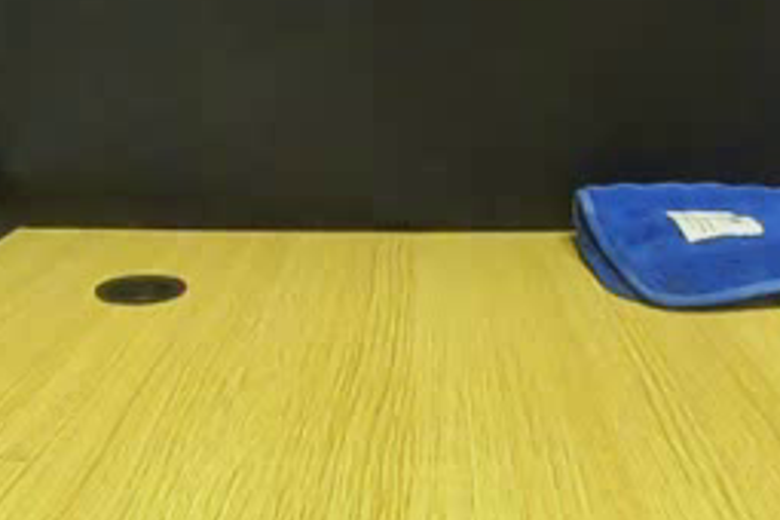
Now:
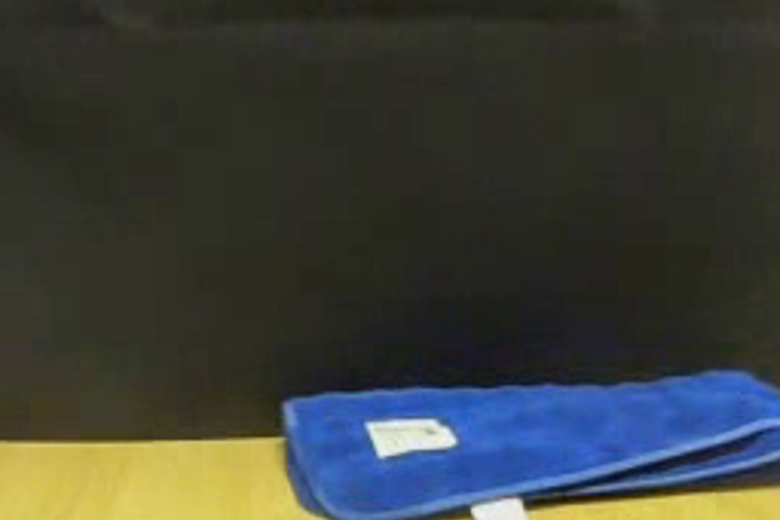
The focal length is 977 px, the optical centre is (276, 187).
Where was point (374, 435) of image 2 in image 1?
[678, 222]
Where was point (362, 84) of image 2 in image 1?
out of view
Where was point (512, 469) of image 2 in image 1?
out of view
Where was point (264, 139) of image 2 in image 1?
out of view
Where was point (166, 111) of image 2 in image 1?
out of view
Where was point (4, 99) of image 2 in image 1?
out of view
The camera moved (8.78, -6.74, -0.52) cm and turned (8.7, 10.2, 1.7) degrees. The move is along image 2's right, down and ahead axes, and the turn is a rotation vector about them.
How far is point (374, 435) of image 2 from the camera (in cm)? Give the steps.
In image 1: (678, 222)
Lens distortion: too large to triangulate
Depth by eye ≈ 61.5 cm
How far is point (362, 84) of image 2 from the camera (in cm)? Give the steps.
In image 1: out of view, so can't triangulate
Depth by eye ≈ 63.3 cm
